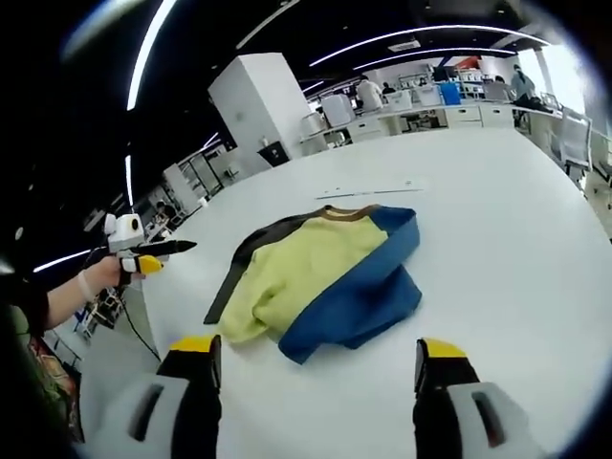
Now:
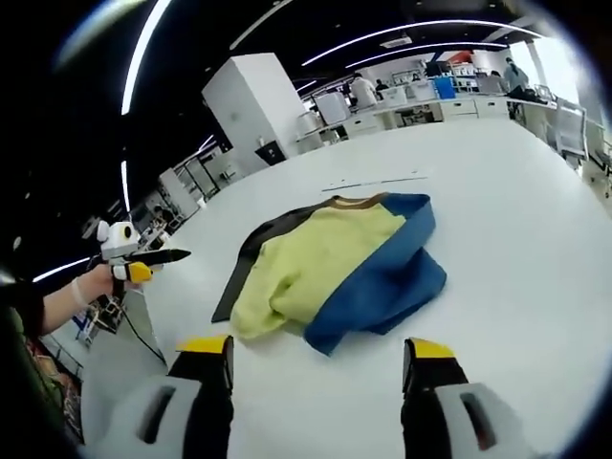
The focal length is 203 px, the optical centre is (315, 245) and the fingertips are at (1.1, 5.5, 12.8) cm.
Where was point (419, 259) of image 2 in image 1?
[396, 277]
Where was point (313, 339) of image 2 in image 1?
[287, 350]
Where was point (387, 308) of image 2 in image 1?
[359, 324]
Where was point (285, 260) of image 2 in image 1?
[271, 270]
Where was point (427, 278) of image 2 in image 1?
[402, 297]
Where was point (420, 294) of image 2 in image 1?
[392, 312]
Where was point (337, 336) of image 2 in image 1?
[310, 348]
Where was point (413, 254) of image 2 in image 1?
[392, 271]
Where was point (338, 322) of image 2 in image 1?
[312, 335]
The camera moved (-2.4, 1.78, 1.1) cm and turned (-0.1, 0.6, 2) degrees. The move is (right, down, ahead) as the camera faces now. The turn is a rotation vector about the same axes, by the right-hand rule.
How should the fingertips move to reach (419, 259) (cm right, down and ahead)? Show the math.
Match in image 1: (396, 277)
Lens distortion: too large to triangulate
Depth by eye ≈ 21.2 cm
Right of the camera ≈ 11.9 cm
Down from the camera ≈ 1.6 cm
Offset = (right, down, depth) - fingertips = (11.9, 1.6, 21.2) - (1.1, 5.5, 12.8) = (10.8, -3.9, 8.4) cm
Between the fingers? no
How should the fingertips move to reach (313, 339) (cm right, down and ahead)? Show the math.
Match in image 1: (287, 350)
Lens distortion: too large to triangulate
Depth by eye ≈ 17.0 cm
Right of the camera ≈ -0.2 cm
Down from the camera ≈ 8.6 cm
Offset = (right, down, depth) - fingertips = (-0.2, 8.6, 17.0) - (1.1, 5.5, 12.8) = (-1.3, 3.1, 4.2) cm
Between the fingers? no
